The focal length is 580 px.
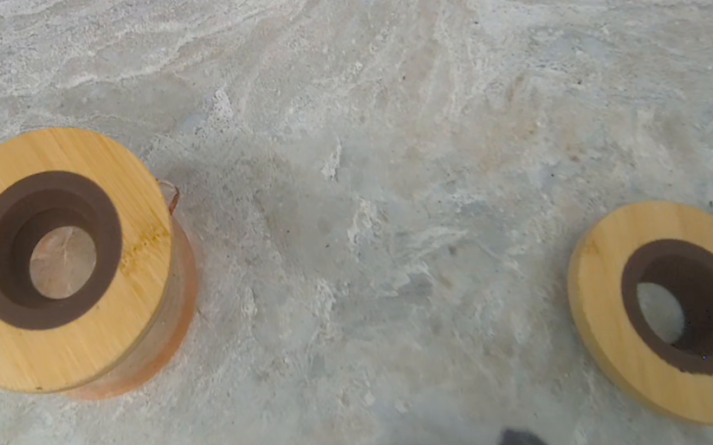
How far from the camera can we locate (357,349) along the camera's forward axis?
326 mm

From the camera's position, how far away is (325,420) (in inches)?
12.35

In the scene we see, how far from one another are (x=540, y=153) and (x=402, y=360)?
0.144 m

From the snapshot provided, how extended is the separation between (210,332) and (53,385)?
11.5 centimetres

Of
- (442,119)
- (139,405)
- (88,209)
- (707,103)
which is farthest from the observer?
(707,103)

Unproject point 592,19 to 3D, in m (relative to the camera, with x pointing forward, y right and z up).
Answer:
(0.414, 0.149, 0.128)

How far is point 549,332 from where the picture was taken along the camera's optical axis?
348 millimetres

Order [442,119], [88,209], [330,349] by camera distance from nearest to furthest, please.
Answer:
[88,209] → [330,349] → [442,119]

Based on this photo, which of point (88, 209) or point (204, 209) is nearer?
point (88, 209)

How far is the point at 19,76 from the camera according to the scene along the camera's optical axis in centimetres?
33.1

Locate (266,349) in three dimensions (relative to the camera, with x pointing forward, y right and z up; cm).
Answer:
(31.7, -5.1, -6.2)

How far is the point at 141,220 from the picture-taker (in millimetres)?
223

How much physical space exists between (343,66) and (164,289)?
0.205 meters

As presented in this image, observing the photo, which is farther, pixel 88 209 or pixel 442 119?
pixel 442 119

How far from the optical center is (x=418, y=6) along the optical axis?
396 millimetres

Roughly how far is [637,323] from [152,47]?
30.2cm

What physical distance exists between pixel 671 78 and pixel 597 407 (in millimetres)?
198

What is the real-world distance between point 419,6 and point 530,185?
0.129 m

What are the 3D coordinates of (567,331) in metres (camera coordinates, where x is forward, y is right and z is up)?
(0.351, 0.104, -0.050)

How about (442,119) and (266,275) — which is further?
(442,119)

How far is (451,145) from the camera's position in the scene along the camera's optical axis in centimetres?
37.0

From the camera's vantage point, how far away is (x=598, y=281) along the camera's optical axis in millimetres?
331

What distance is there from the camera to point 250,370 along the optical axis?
12.31 inches
